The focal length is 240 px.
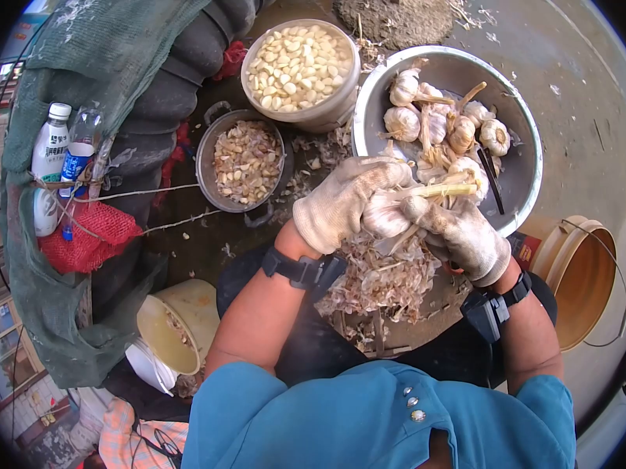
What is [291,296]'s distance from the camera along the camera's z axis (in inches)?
10.16

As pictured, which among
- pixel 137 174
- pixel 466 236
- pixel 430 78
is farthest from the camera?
pixel 137 174

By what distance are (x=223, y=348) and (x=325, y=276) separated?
0.511 ft

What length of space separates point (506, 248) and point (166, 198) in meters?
1.027

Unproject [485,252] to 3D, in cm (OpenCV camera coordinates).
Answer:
(16.6, 1.6, 18.7)

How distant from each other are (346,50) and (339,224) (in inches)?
16.44

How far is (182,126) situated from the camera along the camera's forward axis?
715mm

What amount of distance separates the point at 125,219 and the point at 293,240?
29.2cm

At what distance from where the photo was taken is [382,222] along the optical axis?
0.219 metres

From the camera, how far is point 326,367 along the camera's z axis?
1.155 feet

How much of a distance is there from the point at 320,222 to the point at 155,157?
1.590 feet

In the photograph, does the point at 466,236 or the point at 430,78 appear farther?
the point at 430,78

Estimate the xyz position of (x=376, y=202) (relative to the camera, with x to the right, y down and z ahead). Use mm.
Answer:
(59, -30, 215)

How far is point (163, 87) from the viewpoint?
33.3 centimetres

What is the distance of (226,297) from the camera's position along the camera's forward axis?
0.304 m

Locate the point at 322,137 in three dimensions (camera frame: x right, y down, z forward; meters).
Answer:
(0.030, -0.291, 0.678)

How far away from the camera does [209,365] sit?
0.252m

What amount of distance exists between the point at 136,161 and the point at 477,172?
62.8cm

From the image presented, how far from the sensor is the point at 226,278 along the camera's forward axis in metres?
0.319

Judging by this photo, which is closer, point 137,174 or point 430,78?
point 430,78

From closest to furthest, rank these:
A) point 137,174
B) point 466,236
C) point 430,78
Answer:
point 466,236
point 430,78
point 137,174

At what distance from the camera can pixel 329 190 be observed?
0.222 m
